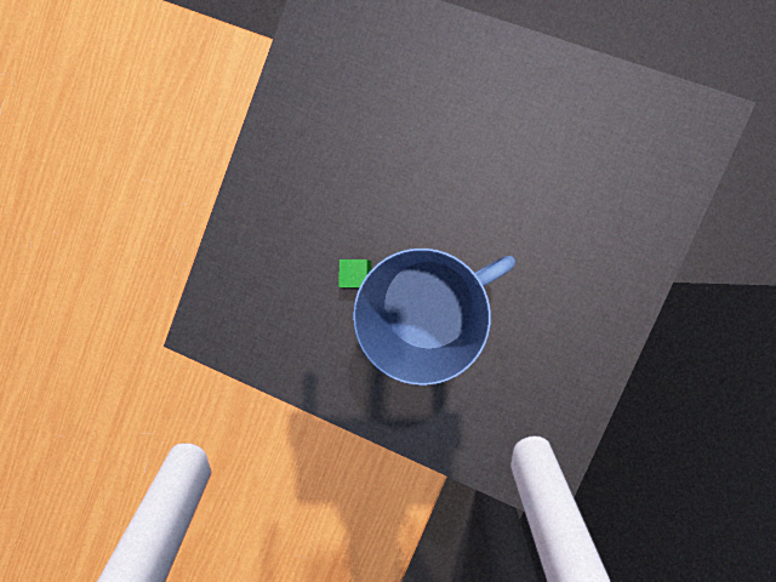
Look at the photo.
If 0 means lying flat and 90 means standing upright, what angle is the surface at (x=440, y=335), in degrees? 0
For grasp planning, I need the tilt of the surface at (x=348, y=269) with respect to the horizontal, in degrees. 0
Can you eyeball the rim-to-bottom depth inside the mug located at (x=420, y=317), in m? 0.113
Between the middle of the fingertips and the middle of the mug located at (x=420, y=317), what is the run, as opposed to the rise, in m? 0.034
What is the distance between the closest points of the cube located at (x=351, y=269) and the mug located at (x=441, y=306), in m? 0.014
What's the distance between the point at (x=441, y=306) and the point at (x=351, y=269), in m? 0.091
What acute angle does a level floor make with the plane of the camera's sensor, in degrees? 8
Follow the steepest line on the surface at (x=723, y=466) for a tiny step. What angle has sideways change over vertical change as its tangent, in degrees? 0
